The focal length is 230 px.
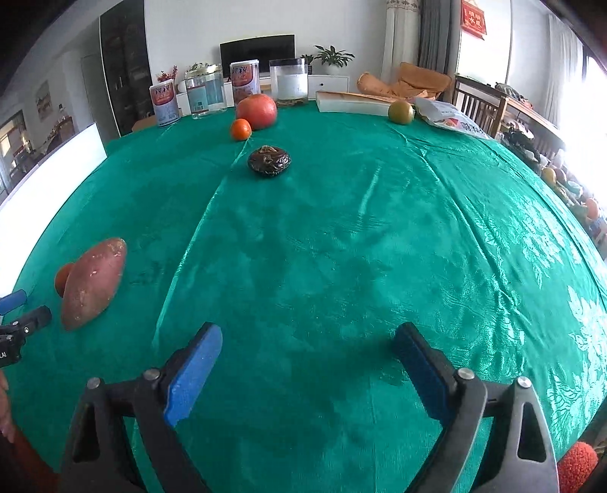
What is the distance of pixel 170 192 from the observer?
0.704 ft

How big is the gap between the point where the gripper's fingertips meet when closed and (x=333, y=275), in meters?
0.034

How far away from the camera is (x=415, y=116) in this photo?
42.0 centimetres

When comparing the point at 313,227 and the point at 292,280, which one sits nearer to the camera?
the point at 292,280

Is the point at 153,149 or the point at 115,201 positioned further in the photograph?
the point at 153,149

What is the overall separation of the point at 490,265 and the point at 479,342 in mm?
74

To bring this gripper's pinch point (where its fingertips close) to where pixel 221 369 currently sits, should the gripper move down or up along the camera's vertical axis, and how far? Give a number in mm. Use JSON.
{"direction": "down", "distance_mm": 19}

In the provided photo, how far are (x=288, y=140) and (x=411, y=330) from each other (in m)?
0.284

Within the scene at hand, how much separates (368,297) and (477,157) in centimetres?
36.4

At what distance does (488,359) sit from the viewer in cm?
10.0

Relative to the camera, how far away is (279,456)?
7.7 centimetres

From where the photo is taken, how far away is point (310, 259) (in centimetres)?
15.1

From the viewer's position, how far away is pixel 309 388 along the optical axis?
0.325ft

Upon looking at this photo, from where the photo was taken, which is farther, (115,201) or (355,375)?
(115,201)

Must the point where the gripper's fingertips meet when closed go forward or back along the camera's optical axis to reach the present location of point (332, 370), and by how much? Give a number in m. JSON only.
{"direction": "back", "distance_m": 0.024}

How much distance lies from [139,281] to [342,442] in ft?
0.539

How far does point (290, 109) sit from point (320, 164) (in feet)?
0.912

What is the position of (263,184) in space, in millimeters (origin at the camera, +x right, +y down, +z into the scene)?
(-42, -72, 211)

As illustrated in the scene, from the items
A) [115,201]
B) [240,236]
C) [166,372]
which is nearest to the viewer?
[166,372]

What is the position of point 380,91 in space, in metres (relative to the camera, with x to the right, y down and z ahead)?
(0.622, -1.439, 1.532)

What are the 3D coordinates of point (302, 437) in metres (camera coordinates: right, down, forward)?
(-0.002, 0.080, 0.083)

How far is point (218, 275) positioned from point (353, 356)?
0.095 metres

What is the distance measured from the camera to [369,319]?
0.404 ft

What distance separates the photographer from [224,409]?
0.090 metres

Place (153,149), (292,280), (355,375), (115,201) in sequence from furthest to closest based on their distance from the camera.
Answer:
(153,149) > (115,201) > (292,280) > (355,375)

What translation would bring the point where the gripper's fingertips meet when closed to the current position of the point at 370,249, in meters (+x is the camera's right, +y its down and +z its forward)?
(0.042, -0.044, 0.028)

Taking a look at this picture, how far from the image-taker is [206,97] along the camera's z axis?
1.288ft
